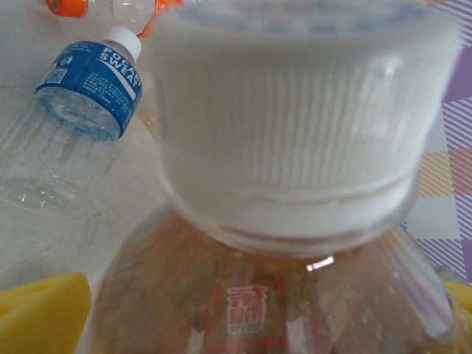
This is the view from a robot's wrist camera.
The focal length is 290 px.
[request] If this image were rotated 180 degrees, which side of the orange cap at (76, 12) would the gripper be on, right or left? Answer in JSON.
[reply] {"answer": "left"}
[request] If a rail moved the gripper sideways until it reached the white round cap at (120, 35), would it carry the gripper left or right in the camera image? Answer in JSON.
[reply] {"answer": "left"}
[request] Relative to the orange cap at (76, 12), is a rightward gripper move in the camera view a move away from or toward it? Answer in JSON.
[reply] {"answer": "away from"}
